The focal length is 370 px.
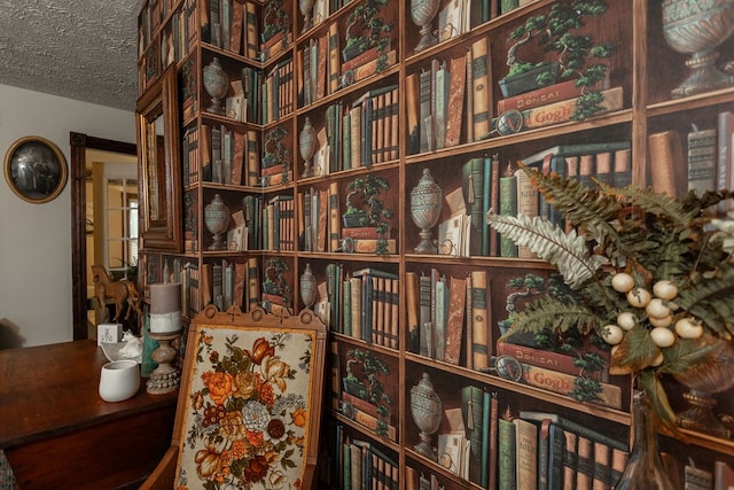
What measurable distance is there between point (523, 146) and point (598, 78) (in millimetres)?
192

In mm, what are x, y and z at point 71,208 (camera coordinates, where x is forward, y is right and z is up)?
(3490, -2811, 349)

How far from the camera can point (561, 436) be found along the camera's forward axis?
830 mm

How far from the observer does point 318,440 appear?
4.27 feet

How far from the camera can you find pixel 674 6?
67 centimetres

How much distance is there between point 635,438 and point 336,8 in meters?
1.57

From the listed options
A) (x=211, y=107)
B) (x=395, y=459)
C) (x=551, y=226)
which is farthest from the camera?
(x=211, y=107)

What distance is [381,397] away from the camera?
1.27m

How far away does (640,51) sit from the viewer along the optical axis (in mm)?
704

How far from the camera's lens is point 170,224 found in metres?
1.81

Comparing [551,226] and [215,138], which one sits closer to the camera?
[551,226]

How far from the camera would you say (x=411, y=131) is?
1.14 meters

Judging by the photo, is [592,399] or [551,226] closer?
[551,226]

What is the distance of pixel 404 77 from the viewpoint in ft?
3.79

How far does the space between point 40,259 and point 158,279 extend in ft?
6.98

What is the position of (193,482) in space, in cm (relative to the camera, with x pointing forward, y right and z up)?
(130, -62, -84)

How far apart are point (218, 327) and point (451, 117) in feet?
3.83

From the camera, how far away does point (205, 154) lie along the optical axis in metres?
1.66

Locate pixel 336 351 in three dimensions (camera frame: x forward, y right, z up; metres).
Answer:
(1.45, -0.12, -0.42)

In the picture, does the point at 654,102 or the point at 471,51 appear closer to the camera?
the point at 654,102

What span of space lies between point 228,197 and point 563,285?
58.2 inches

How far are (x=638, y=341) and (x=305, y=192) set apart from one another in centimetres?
128

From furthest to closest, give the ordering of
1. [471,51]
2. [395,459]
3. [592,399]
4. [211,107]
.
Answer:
[211,107] > [395,459] > [471,51] > [592,399]
